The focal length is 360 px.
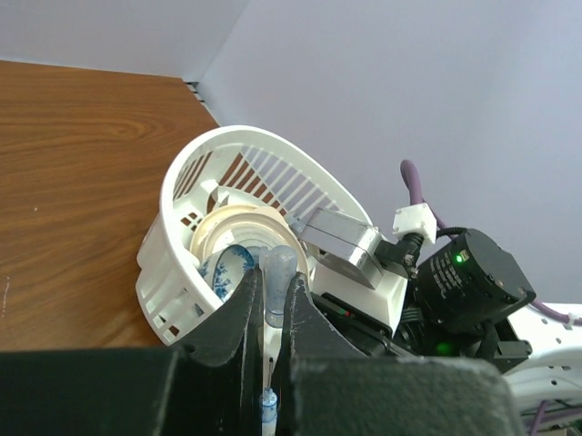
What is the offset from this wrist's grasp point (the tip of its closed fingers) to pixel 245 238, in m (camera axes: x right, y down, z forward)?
(-0.075, 0.004, 0.432)

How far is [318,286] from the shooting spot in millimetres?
227

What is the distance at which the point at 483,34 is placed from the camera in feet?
1.92

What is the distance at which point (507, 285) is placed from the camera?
224mm

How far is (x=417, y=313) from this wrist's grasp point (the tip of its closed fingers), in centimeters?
15.0

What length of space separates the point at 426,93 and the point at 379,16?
17.0 centimetres

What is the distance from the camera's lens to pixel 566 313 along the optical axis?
1.085 feet

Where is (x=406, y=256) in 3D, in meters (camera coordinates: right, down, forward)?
(0.054, 0.018, 0.175)

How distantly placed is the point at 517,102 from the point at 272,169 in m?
0.44

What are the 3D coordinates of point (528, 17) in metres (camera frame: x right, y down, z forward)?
(0.365, -0.320, 0.551)

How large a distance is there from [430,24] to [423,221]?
58.9 cm

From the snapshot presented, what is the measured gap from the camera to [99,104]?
62.0 centimetres

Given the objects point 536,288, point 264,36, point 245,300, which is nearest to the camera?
point 245,300

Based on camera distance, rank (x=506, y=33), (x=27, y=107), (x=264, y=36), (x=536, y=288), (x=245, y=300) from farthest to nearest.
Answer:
(x=264, y=36), (x=536, y=288), (x=506, y=33), (x=27, y=107), (x=245, y=300)

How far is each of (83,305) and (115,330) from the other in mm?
47

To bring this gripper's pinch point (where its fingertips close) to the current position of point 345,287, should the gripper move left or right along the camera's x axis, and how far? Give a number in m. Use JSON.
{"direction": "right", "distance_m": 0.037}

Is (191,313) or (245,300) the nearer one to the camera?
(245,300)

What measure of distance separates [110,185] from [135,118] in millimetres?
187

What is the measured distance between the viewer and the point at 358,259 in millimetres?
175

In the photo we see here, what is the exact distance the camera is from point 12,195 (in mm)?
433

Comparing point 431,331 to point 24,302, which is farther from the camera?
point 24,302

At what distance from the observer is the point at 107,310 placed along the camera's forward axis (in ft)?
1.40

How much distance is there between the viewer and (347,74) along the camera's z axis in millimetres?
720

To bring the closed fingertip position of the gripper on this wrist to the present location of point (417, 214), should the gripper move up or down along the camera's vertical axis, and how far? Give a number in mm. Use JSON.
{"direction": "up", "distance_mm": 28}

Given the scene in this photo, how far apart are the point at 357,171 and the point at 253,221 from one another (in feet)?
0.92

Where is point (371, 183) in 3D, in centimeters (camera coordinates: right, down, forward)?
(15.8, -8.0, 75.1)

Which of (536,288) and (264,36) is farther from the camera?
(264,36)
